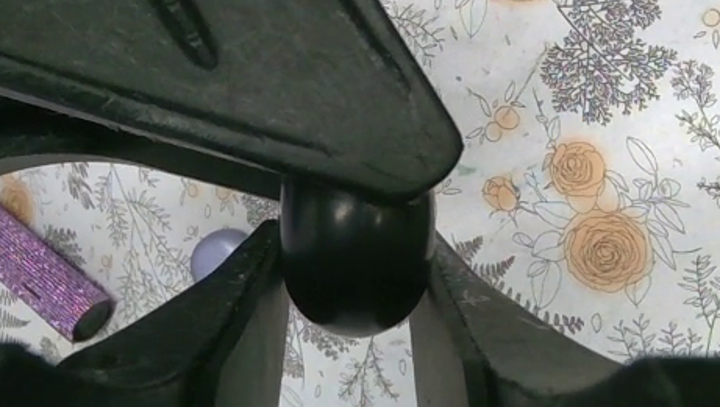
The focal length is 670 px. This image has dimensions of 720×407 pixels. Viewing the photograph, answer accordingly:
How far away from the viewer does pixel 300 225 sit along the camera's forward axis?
0.10 meters

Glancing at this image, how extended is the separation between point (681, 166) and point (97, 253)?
379mm

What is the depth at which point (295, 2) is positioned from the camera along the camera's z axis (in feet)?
0.29

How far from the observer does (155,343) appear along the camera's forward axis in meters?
0.08

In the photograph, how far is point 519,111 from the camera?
13.15 inches

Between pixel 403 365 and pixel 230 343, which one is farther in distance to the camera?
pixel 403 365

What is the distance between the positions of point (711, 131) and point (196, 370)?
11.42 inches

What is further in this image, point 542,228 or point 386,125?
point 542,228

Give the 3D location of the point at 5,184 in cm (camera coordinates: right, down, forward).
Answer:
(-27.3, -1.5, 51.5)

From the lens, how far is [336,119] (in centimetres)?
8.8

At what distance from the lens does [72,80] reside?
85mm

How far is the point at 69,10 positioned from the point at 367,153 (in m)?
0.04

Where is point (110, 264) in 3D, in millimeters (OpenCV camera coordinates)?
(-175, 42, 474)

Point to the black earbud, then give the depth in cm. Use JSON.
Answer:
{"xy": [355, 259], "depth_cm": 9.8}

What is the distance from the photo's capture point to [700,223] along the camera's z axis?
11.97 inches

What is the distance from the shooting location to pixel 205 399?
0.206 ft

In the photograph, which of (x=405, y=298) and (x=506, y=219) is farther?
(x=506, y=219)

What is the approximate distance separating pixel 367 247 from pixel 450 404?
2.9cm
